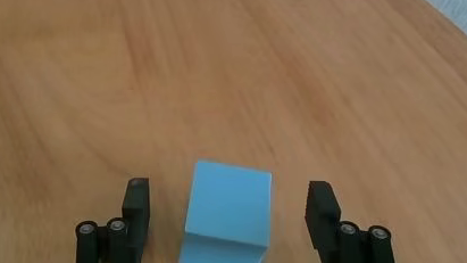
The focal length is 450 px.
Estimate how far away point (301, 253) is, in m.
0.185
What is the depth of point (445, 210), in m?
0.207
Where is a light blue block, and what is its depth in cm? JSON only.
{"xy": [226, 215], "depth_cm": 16.0}
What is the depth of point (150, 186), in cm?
19.8
